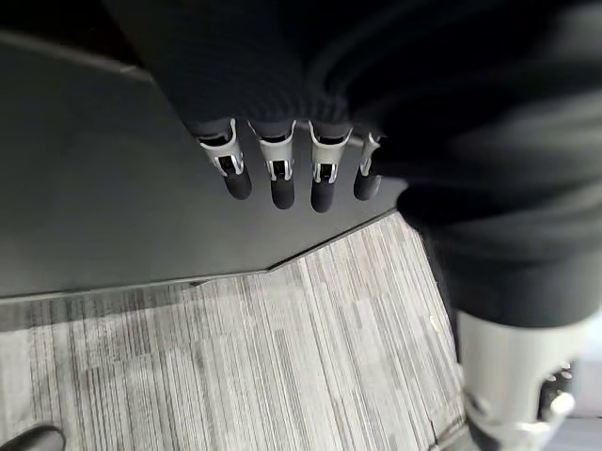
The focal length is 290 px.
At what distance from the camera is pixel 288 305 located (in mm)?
784

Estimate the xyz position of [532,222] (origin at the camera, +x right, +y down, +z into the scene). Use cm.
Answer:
(4.5, -0.4, 5.9)

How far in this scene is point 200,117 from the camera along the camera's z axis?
75 millimetres

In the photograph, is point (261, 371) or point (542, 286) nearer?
point (542, 286)

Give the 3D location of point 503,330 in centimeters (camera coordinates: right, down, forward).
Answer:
(5.1, 2.3, 7.6)

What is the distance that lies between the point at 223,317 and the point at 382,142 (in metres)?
0.660

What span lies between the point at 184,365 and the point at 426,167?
2.134ft

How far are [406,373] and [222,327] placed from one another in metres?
0.655

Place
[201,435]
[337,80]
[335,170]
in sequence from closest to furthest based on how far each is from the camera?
[337,80] < [335,170] < [201,435]

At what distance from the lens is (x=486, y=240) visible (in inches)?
2.55

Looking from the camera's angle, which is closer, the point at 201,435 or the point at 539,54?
the point at 539,54

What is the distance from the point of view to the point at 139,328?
0.562 m

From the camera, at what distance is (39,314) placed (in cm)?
48.4

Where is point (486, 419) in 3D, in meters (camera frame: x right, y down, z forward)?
(0.062, 0.061, 0.102)

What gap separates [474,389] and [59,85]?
169 mm

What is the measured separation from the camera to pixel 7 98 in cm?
9.4

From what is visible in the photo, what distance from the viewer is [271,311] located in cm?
75.0

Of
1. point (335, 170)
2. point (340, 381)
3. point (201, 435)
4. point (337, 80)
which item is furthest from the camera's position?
point (340, 381)

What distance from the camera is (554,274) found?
63 millimetres

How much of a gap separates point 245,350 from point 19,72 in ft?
2.195

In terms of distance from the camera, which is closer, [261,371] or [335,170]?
[335,170]

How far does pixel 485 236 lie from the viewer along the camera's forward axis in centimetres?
6.4

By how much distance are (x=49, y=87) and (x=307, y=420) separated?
817 millimetres
